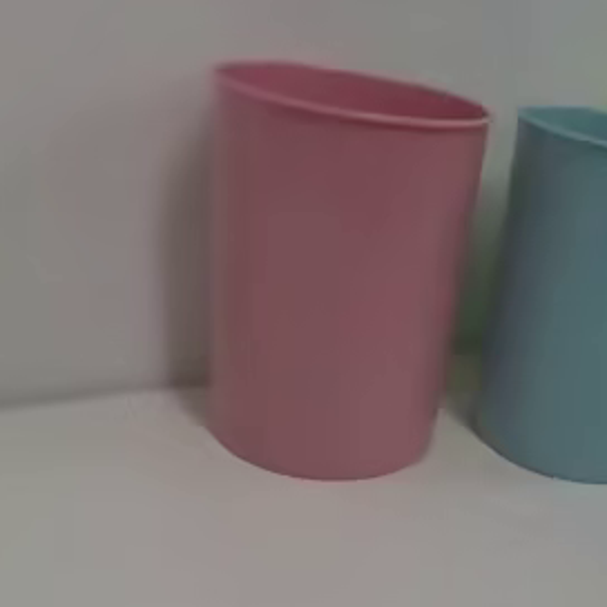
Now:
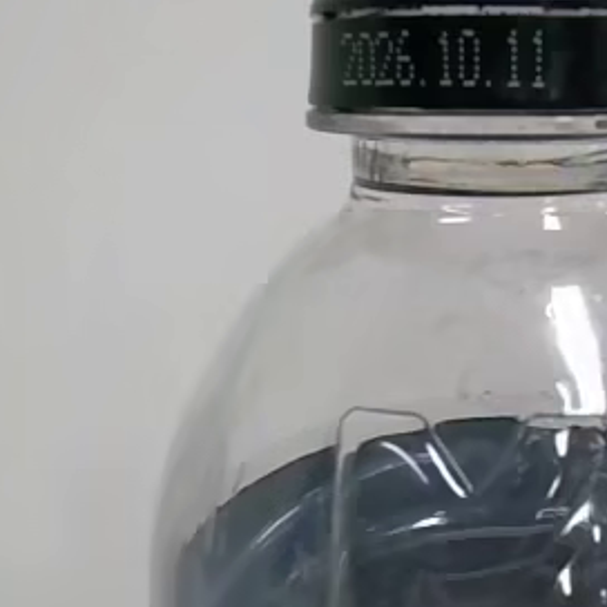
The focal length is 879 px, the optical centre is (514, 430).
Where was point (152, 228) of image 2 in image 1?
out of view
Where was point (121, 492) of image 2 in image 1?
out of view
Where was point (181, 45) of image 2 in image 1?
out of view
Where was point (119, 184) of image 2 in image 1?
out of view
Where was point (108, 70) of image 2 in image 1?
out of view
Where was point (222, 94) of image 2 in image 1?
out of view
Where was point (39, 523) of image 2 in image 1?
out of view
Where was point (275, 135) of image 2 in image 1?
out of view
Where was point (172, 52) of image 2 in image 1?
out of view
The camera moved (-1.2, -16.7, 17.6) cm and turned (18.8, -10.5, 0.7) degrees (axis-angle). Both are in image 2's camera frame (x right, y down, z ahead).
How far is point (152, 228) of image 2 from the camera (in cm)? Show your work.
Match in image 1: out of view, so can't triangulate
Estimated depth: about 34.0 cm
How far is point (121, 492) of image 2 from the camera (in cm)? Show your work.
Match in image 1: out of view, so can't triangulate
Estimated depth: about 35.5 cm
